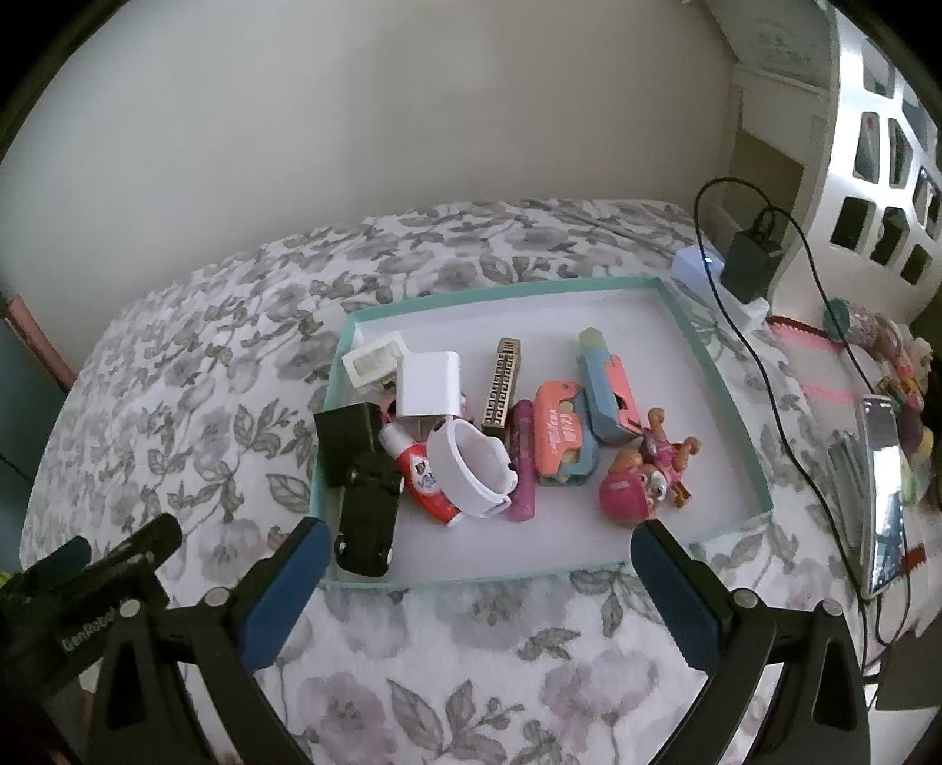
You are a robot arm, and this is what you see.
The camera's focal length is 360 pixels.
I want to know how far the shallow teal-rimmed box at (727, 410) is from the camera.
approx. 22.4 centimeters
Can you estimate how far the black toy car at (374, 479) is from the shallow teal-rimmed box at (727, 410)?
approx. 25.2 centimeters
Could you tell me whether the white charger cube at (427, 378) would fit into a gap 6.8 centimeters wide? True or false?
true
